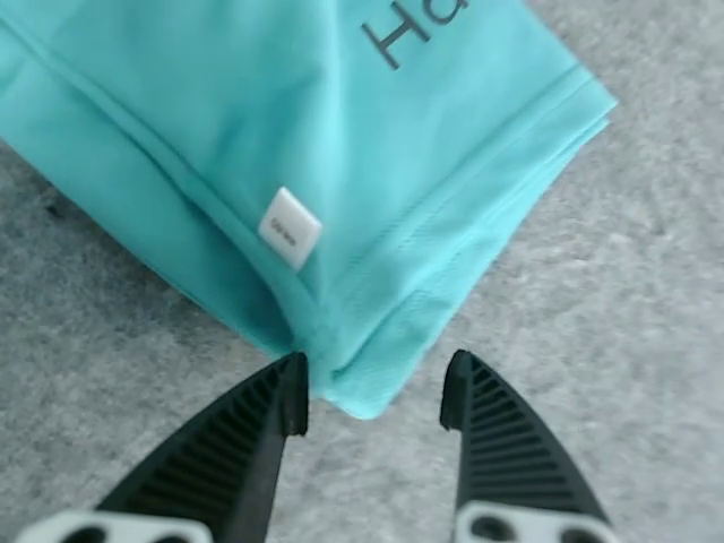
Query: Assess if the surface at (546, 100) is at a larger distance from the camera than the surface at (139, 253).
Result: Yes.
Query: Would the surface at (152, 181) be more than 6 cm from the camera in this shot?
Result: Yes.
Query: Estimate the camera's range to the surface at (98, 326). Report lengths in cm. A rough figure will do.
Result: About 14 cm.
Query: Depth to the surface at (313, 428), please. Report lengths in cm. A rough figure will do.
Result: About 16 cm.
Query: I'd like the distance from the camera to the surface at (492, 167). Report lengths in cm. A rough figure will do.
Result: About 17 cm.
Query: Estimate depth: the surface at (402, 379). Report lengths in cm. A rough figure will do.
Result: About 16 cm.
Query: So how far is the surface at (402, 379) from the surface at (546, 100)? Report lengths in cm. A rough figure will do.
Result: About 10 cm.
